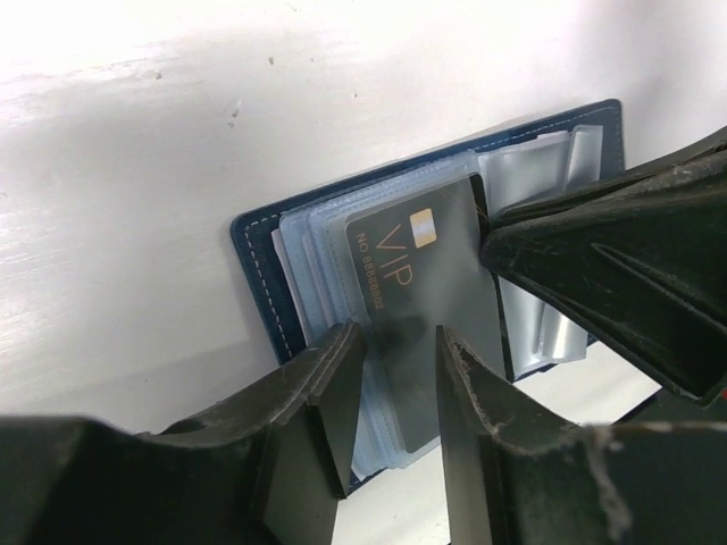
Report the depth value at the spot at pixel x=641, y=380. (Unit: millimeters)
Around 267 millimetres
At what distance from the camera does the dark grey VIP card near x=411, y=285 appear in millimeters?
Around 160 millimetres
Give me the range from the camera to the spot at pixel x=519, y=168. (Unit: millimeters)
Around 173 millimetres
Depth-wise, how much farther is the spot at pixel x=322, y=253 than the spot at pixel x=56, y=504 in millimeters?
Around 111 millimetres
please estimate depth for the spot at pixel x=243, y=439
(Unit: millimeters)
Around 62 millimetres
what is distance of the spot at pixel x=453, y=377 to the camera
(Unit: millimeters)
Around 96 millimetres
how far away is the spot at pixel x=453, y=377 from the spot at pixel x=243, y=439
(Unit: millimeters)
Around 47 millimetres
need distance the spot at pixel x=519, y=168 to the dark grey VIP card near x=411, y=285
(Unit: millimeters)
Around 60 millimetres
